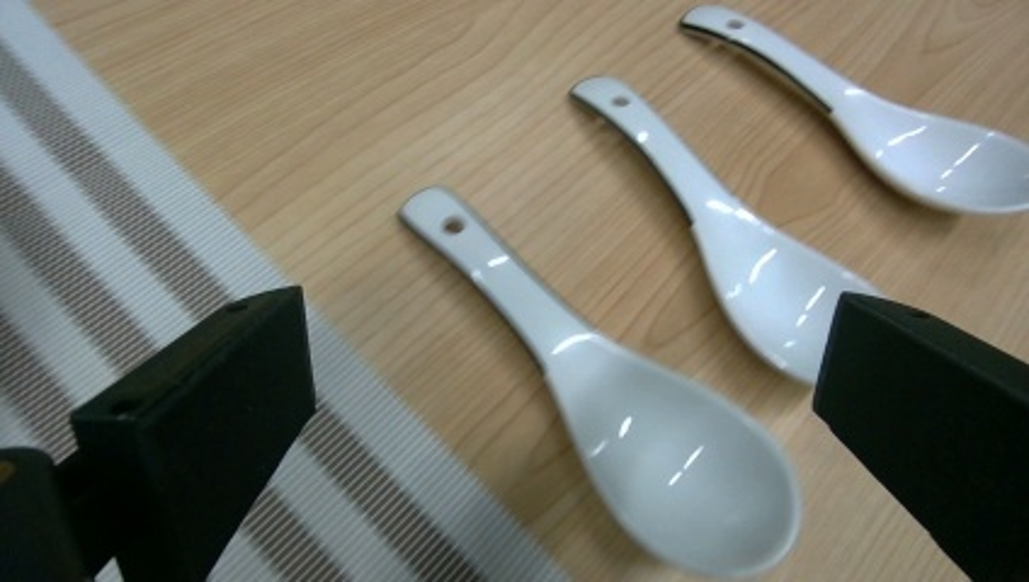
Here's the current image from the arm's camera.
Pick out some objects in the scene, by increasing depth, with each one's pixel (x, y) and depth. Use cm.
white ceramic spoon: [688, 474]; 13.0 cm
striped placemat: [110, 250]; 15.1 cm
white ceramic spoon: [777, 292]; 15.3 cm
white ceramic spoon: [935, 161]; 17.6 cm

